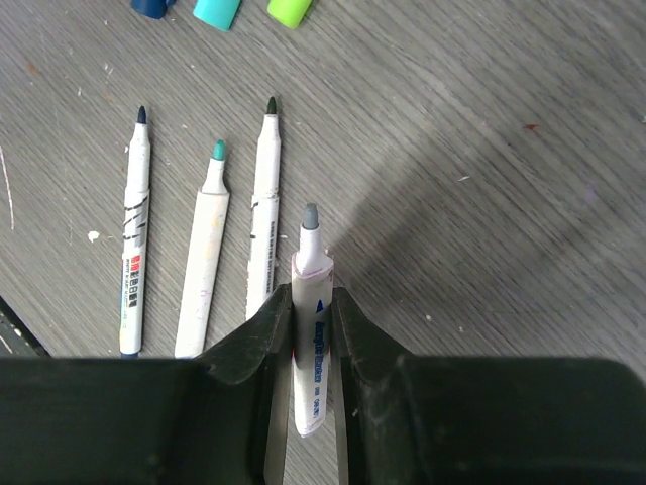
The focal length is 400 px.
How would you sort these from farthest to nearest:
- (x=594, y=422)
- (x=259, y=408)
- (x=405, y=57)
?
(x=405, y=57) > (x=259, y=408) > (x=594, y=422)

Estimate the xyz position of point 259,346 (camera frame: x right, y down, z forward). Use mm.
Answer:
(-13, 22, 88)

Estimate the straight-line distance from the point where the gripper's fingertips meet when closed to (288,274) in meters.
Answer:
0.018

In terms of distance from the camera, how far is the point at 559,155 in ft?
0.365

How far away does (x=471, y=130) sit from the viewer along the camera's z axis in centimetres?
11.9

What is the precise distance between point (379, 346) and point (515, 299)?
0.216 feet

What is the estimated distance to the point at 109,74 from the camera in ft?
0.554

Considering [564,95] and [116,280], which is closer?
[564,95]

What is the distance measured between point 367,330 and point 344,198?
5.9cm

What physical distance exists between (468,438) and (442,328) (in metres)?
0.118

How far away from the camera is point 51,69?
0.182 metres

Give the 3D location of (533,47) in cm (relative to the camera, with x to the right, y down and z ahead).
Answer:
(5.8, -5.4, 10.6)

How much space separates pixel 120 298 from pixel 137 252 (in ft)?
0.145

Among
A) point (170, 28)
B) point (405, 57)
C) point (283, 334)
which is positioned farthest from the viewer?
point (170, 28)

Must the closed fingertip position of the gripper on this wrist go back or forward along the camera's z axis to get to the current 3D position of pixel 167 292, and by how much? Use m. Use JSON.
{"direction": "forward", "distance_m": 0.047}

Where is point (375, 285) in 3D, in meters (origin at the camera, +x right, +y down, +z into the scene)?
(0.022, 0.014, 0.148)

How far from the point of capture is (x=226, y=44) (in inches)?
5.61

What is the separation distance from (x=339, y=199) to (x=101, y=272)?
0.147m

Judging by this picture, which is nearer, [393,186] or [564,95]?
[564,95]

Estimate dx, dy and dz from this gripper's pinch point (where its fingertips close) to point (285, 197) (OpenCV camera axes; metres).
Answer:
(-0.010, -0.037, 0.003)

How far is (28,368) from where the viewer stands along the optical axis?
1.35 inches

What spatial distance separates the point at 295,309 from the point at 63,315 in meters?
0.193

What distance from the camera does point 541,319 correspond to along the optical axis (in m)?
0.127

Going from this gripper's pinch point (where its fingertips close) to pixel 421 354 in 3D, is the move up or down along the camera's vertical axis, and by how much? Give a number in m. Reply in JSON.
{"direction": "down", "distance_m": 0.022}

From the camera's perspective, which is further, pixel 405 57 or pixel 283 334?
pixel 405 57

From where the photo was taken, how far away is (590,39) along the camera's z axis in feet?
0.331

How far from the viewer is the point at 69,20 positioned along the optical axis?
0.169 metres
